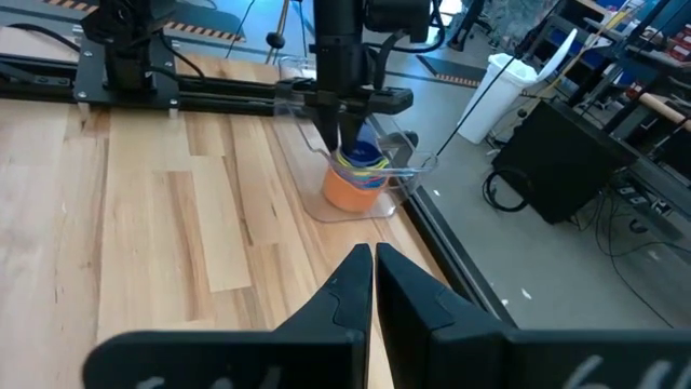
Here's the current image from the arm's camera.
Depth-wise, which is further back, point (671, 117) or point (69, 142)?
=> point (671, 117)
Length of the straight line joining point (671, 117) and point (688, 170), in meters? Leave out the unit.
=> 0.37
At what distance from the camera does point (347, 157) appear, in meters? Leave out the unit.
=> 0.46
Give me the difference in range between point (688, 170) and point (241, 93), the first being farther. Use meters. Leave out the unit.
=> 1.42
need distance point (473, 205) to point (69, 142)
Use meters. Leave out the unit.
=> 2.11
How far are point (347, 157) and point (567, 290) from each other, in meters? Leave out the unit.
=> 1.98
